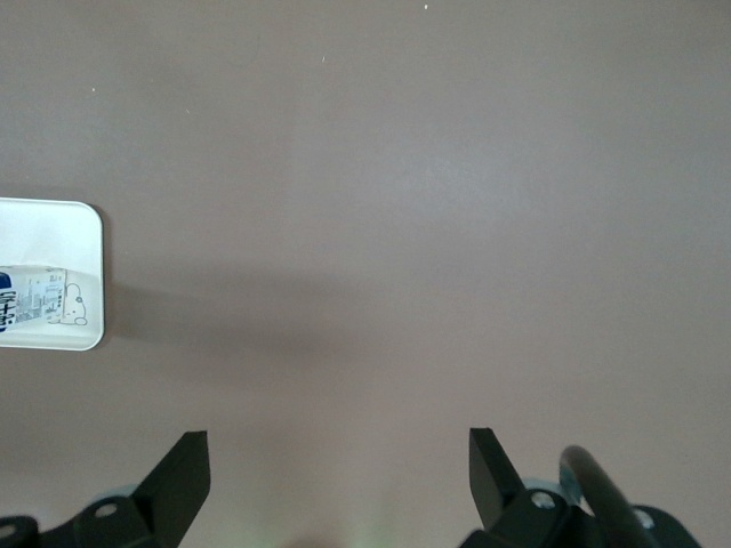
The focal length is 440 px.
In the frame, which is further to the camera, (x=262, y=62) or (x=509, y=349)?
(x=509, y=349)

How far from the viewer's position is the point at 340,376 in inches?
26.23

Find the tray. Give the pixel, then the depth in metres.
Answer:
[51,224], 0.637 metres

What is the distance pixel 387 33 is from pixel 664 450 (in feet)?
2.451

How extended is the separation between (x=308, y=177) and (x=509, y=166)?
0.286 m

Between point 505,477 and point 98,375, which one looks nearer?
point 505,477

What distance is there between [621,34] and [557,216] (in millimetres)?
260

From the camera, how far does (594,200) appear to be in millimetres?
632

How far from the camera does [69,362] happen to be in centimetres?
66.6

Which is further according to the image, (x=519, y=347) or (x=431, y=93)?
(x=519, y=347)

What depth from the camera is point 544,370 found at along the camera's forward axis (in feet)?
2.177

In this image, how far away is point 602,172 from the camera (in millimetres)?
627

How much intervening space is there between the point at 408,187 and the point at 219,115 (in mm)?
285

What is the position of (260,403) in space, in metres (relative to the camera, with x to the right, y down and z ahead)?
(-0.163, 0.195, 0.672)

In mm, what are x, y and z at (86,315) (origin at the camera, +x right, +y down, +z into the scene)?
(-420, 59, 653)

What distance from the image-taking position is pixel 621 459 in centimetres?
68.1

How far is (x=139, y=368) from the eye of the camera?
66.7cm

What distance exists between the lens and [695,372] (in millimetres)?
663

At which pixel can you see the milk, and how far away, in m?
(35, 298), 0.587 m
